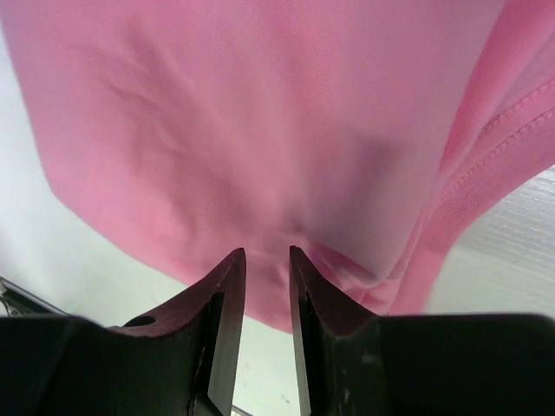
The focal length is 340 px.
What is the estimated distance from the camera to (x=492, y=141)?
0.362 feet

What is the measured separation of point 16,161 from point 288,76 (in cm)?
26.5

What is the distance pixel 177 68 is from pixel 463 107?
4.23 inches

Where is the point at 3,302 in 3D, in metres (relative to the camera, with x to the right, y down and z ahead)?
(-0.399, 0.134, 0.490)

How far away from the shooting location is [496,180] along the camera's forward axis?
11.8cm

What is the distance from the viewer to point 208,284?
0.101m

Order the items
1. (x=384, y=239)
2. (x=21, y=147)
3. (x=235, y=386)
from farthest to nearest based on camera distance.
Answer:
1. (x=235, y=386)
2. (x=21, y=147)
3. (x=384, y=239)

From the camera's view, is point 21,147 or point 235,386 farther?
point 235,386

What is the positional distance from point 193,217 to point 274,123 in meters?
0.072

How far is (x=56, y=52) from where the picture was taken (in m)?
0.157

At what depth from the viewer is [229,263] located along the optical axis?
0.407ft

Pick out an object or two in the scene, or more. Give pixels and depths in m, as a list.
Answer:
- pink shirt (260, 130): 0.135 m

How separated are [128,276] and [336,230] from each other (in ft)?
0.745

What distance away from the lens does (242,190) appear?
0.157 m

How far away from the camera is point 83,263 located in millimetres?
327

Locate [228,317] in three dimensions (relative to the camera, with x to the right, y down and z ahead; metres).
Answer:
(-0.015, 0.032, 0.101)

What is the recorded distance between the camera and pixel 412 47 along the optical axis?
0.330ft

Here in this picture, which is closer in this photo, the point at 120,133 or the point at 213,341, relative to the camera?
the point at 213,341
